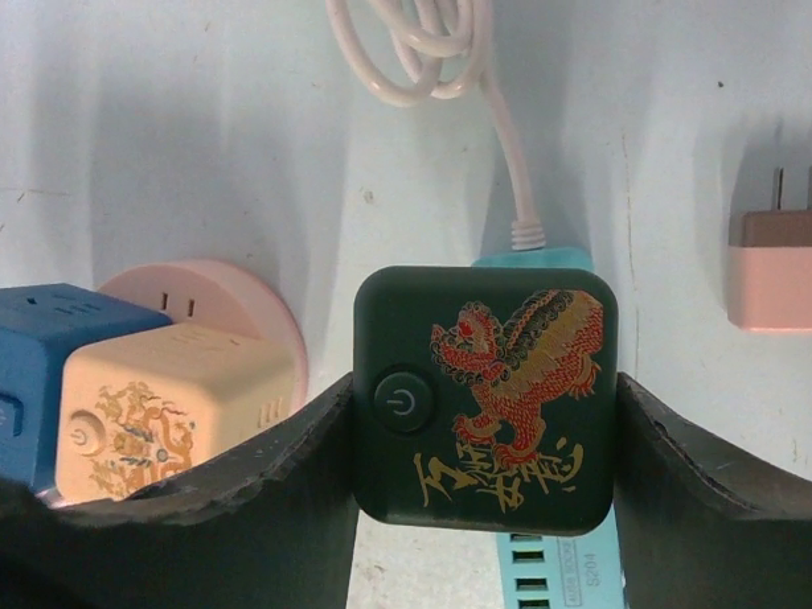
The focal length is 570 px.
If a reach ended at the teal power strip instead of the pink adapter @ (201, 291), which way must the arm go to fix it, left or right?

left

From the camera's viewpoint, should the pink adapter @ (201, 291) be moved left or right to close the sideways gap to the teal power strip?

right

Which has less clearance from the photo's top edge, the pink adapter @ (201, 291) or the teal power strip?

the pink adapter

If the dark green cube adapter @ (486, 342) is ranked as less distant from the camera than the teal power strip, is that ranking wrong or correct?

correct

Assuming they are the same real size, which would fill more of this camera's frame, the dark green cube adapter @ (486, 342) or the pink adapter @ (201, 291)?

the dark green cube adapter

